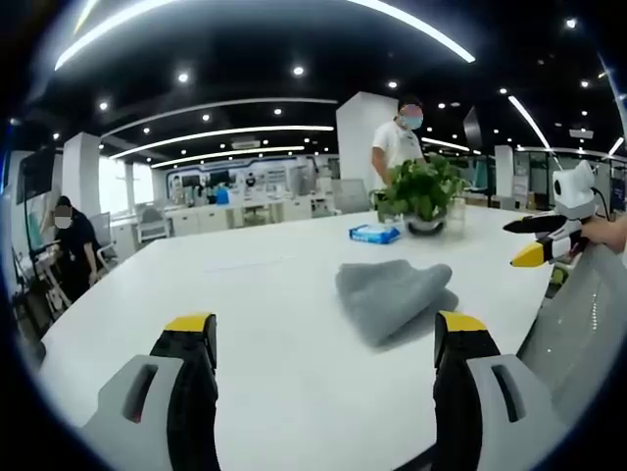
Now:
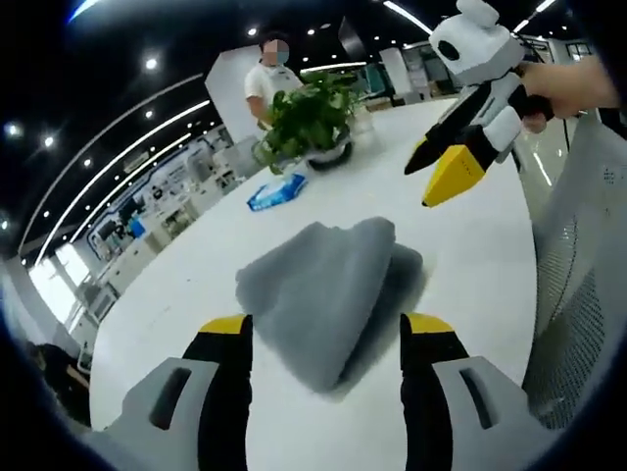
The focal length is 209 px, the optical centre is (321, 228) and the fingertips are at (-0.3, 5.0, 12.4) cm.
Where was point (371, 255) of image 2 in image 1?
[431, 285]
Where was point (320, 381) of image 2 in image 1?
[372, 339]
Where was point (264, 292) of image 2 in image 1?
[358, 282]
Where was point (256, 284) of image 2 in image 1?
[354, 275]
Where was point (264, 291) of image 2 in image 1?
[358, 281]
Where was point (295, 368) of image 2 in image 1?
[361, 327]
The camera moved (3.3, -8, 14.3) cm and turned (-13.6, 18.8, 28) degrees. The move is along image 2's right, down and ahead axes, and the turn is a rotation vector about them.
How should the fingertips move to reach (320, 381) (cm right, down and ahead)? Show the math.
Match in image 1: (372, 339)
Lens distortion: too large to triangulate
Depth ~ 14.3 cm
Right of the camera ~ -0.1 cm
Down from the camera ~ 13.0 cm
From the fingertips = (right, down, depth) - fingertips = (-0.1, 13.0, 14.3) - (-0.3, 5.0, 12.4) = (0.2, 8.0, 1.9) cm
Between the fingers? no
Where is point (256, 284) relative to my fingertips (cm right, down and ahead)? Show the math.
Match in image 1: (354, 275)
Lens distortion: small
Corrected for the turn = (354, 275) rotated by (13.6, -18.8, -28) degrees = (293, 222)
Disparity in y = 222 - 284 = -62 px
Pixels from centre = 222 - 228 = -6 px
Depth = (focal length * move down - pixels from centre * move ahead) / disparity = (209 * (-8) - (-6) * 14.3) / (-62) = (-1672 - (-85.8)) / (-62) = -1586.2 / (-62) = 25.6 cm
Right of the camera ~ -8.5 cm
Down from the camera ~ 7.2 cm
From the fingertips = (right, down, depth) - fingertips = (-8.5, 7.2, 25.6) - (-0.3, 5.0, 12.4) = (-8.2, 2.2, 13.2) cm
Between the fingers? no
